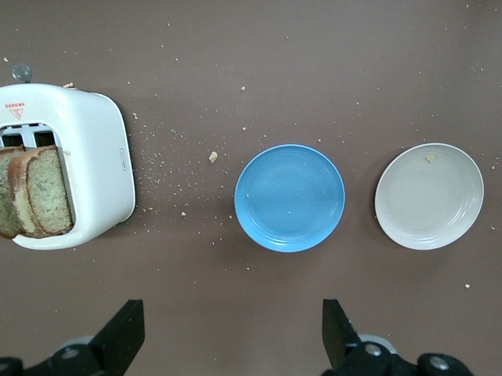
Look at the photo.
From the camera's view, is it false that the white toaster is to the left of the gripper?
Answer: no
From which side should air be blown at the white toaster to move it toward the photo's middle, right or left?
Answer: left
